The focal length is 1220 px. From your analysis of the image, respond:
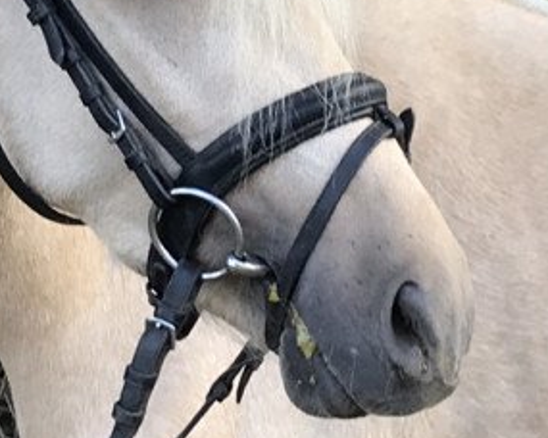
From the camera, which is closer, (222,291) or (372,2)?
(222,291)

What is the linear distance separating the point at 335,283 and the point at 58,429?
75 cm

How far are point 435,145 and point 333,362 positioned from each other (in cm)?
62

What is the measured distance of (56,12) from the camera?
1499 mm

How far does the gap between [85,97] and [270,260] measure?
0.30 meters

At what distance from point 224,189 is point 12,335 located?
70 centimetres

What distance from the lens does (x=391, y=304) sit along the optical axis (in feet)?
4.64

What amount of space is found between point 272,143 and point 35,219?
24.9 inches

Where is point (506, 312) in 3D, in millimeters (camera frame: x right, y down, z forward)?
(363, 146, 1925)

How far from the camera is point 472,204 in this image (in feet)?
6.36

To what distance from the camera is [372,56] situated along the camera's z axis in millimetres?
1967

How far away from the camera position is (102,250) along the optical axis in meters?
2.02

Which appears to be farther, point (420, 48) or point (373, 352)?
point (420, 48)

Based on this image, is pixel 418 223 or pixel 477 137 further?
pixel 477 137

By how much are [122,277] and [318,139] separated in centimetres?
67

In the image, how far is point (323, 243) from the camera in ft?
4.67

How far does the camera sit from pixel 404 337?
1441 mm

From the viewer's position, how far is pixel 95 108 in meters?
1.48

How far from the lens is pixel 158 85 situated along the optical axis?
4.85 ft

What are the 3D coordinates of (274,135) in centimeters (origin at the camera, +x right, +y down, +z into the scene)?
(0, -10, 143)

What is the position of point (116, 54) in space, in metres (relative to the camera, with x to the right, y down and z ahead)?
(-0.19, -0.20, 1.49)
